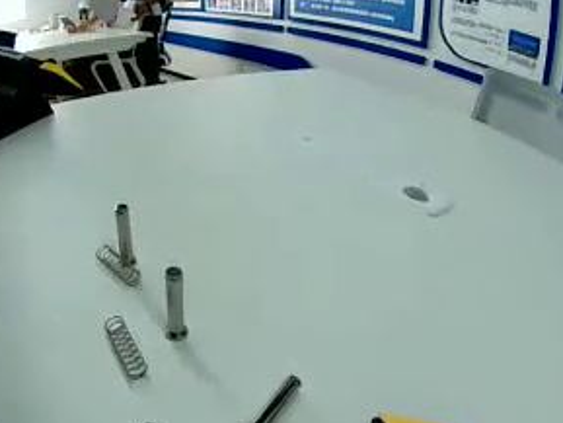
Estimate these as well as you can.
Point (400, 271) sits 0.386 metres from the camera.
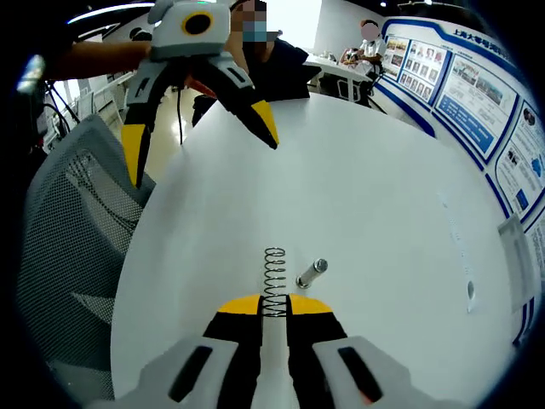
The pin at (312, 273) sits 0.141 metres from the camera.
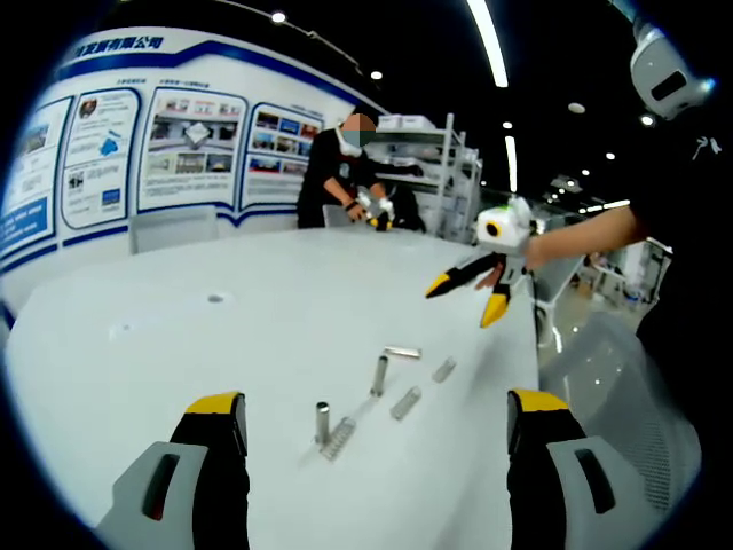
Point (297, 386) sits 0.273 metres from the camera.
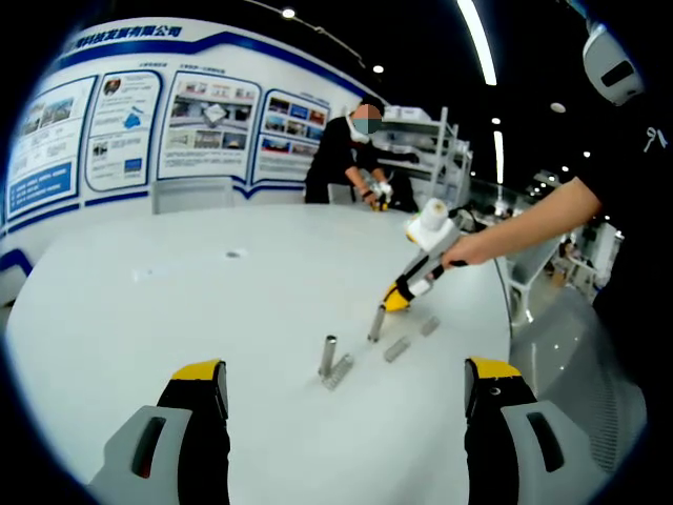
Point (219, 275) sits 0.396 metres from the camera.
